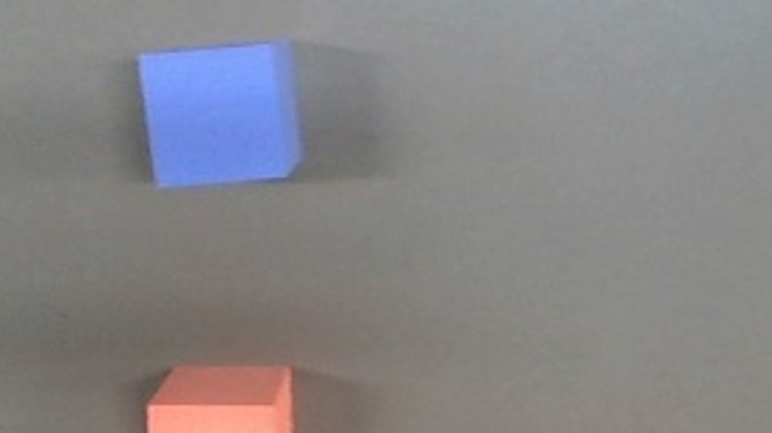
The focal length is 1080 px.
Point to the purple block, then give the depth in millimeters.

column 220, row 117, 479mm

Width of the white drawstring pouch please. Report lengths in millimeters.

can't see any white drawstring pouch

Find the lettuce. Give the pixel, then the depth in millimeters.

not in the image

